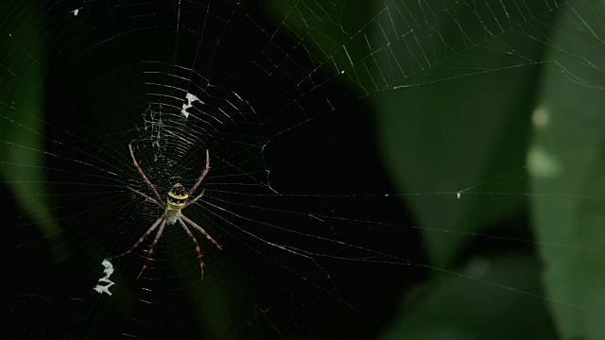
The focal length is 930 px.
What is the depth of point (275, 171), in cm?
17.3
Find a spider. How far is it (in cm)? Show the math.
Location: (171, 212)
Edge pixels: (129, 144), (201, 279)
Size in pixels = √((201 − 129)² + (279 − 144)²) = 153 px
Real size ≈ 4.1 cm
Depth = focal length × real size / size in pixels = 930 × 4.1 / 153 = 24.9 cm
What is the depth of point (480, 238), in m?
0.158
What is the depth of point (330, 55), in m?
0.162
